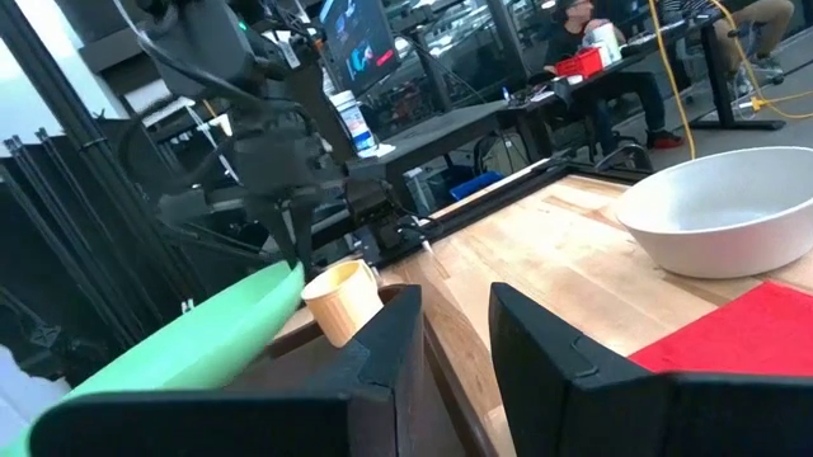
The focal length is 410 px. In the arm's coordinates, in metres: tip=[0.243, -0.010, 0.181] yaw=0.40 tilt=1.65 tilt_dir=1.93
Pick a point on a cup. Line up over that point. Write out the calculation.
Cup: pixel (339, 296)
Spot straight below the gripper: below the picture
Error right in the picture ≈ -0.165 m
Error up in the picture ≈ 0.366 m
Picture right, in the arm's axes = (cos(yaw), sin(yaw)) = (cos(0.40), sin(0.40)) = (0.921, 0.389)
Picture up, in the arm's axes = (-sin(yaw), cos(yaw)) = (-0.389, 0.921)
Move = error right × picture right + error up × picture up = -0.165 × (0.921, 0.389) + 0.366 × (-0.389, 0.921) = (-0.294, 0.273) m
Goal = tip + move = (0.243, -0.010) + (-0.294, 0.273) = (-0.051, 0.263) m
Length of the move = √((-0.294)² + 0.273²) = 0.401 m
Lined up before the move (within 0.02 m)? 0.401 ≥ 0.02, so no
